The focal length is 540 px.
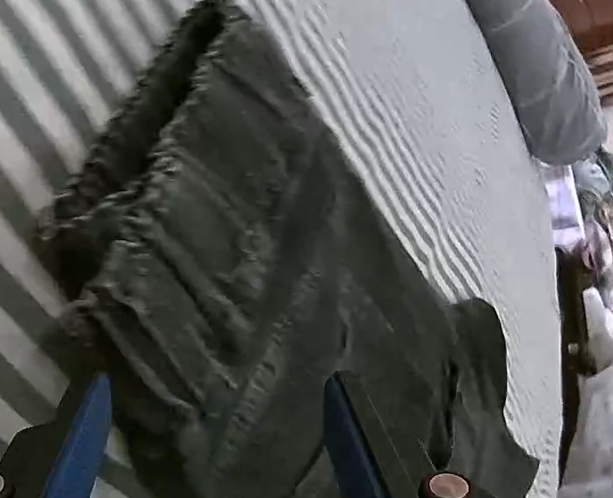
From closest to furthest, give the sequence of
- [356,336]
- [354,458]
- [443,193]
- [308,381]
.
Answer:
[354,458]
[308,381]
[356,336]
[443,193]

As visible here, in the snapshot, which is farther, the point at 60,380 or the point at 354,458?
the point at 60,380

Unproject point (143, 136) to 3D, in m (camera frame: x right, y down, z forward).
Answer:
(-0.052, -0.036, 0.164)

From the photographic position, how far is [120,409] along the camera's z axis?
0.455 feet

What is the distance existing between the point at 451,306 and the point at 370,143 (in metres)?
0.151

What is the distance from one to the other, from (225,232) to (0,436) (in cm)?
8.9

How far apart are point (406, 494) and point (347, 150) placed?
248mm

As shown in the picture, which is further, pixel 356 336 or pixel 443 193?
pixel 443 193

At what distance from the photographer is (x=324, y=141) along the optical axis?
0.221 metres

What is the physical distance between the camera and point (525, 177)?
3.317 ft

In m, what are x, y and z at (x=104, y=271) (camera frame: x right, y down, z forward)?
(-0.050, 0.006, 0.127)

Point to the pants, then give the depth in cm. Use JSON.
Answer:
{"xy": [229, 261], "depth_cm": 16.4}

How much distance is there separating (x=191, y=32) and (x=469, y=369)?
315mm

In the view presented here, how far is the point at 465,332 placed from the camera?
40.1 cm

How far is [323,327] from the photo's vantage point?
8.37 inches

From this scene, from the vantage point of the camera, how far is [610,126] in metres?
3.300

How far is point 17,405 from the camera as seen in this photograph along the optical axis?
0.391ft

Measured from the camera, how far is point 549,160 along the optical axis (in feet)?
3.969
